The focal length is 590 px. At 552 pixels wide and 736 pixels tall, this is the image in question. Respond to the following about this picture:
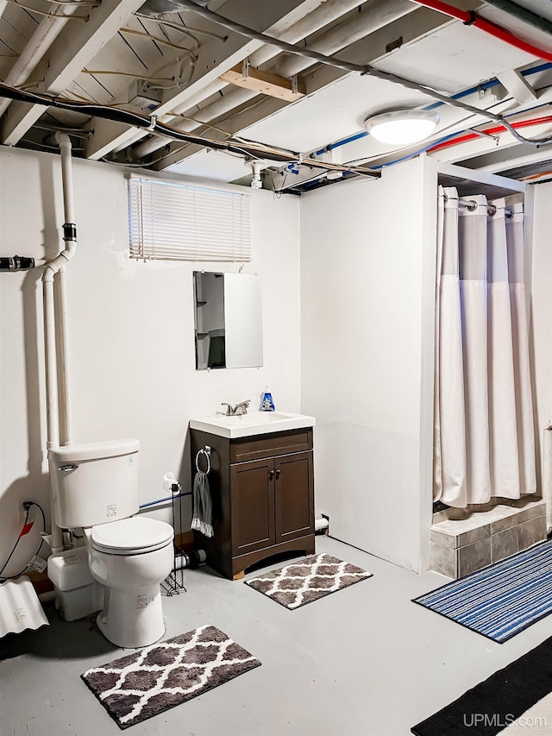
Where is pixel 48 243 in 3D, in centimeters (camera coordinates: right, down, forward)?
(-124, -68, 321)

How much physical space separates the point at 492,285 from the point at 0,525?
3197 millimetres

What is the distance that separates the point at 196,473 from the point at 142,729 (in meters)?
1.70

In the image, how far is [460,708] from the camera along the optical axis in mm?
2234

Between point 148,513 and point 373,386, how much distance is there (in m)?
1.60

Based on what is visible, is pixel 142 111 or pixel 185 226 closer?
pixel 142 111

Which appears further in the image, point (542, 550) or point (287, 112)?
point (542, 550)

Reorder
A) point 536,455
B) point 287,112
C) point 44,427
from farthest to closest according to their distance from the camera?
point 536,455
point 44,427
point 287,112

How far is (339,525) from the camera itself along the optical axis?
13.2ft

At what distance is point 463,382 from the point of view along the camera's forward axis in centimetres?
366

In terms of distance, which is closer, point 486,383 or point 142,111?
point 142,111

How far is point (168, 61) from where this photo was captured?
239cm

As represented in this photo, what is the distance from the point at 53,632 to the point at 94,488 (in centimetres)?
70

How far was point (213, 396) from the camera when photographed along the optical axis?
3.89 m

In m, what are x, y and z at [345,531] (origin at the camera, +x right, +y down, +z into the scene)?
(0.47, 1.10, 3.96)

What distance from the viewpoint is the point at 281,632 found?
9.26 ft

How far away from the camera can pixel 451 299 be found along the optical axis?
3488 millimetres

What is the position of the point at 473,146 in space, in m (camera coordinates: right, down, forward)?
(1.08, -1.22, 3.23)

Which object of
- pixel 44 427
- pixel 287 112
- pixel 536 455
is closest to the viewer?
pixel 287 112

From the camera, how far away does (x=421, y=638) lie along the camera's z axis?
275 centimetres

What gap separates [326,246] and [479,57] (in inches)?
75.9

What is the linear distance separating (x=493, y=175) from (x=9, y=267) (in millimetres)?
2925

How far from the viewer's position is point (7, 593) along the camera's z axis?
299 cm
